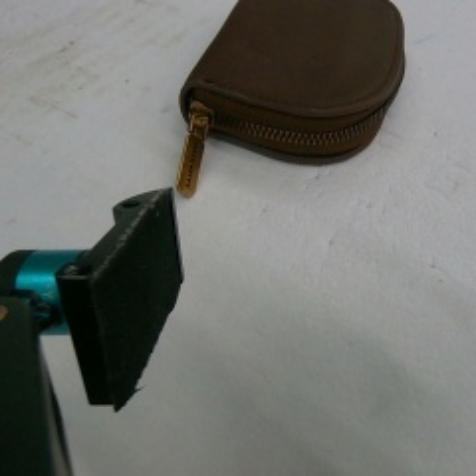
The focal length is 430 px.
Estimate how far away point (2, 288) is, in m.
0.08
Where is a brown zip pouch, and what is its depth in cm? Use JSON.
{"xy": [296, 78], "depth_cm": 17.2}
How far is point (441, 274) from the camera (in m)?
0.15
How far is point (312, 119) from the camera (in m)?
0.16
